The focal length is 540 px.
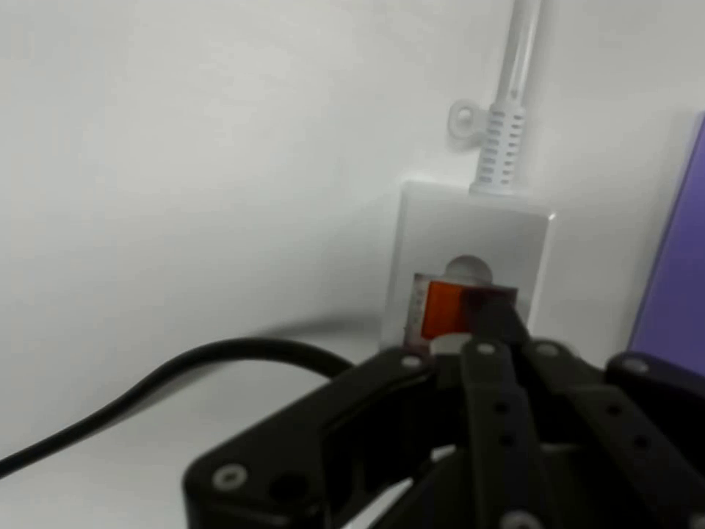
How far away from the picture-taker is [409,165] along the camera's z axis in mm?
201

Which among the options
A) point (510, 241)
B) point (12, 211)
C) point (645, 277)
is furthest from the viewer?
point (12, 211)

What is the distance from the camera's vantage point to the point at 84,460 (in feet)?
0.813

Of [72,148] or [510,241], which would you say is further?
[72,148]

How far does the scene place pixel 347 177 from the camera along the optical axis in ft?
0.672

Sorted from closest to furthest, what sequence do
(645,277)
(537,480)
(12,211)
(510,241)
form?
(537,480) < (510,241) < (645,277) < (12,211)

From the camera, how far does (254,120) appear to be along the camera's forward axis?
8.06 inches

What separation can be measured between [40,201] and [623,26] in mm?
229

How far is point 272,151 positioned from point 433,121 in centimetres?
6.2

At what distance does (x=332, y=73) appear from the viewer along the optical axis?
19.8cm

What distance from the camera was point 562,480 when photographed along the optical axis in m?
0.086

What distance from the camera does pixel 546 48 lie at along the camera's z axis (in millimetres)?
187

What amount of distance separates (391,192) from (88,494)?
7.60 inches

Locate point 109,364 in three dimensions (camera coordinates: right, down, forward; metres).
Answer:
(-0.102, 0.042, 0.235)

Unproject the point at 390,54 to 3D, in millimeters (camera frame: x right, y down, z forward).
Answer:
(14, -76, 194)

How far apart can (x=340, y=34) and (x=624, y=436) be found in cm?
16.2

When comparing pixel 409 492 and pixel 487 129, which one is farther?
pixel 487 129

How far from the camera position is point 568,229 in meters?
0.200

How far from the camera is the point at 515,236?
0.564 ft

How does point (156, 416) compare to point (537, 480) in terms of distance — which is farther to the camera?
point (156, 416)

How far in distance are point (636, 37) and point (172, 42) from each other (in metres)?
0.166

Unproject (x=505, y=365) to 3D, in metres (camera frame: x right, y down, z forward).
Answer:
(0.035, 0.023, 0.119)

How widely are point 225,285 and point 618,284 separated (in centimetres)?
15.5
